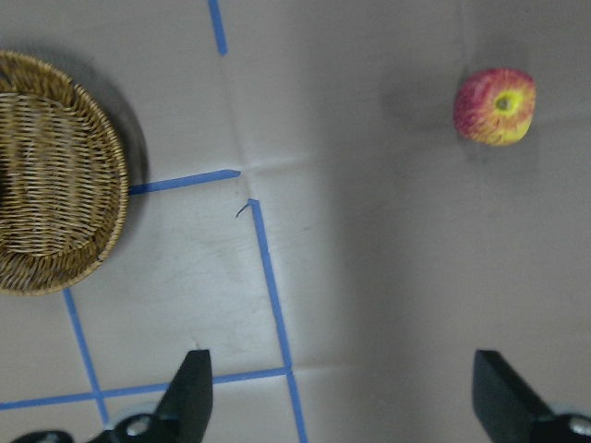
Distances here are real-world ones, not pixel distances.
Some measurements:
distance from pixel (366, 177) to pixel (268, 75) is roughly 0.16 m
As far as I can tell, pixel (268, 75) is 0.46 m from the camera.
The vector from pixel (415, 175) to pixel (148, 221) has a length of 0.31 m.
From pixel (440, 148) to pixel (223, 239) it is 0.27 m.
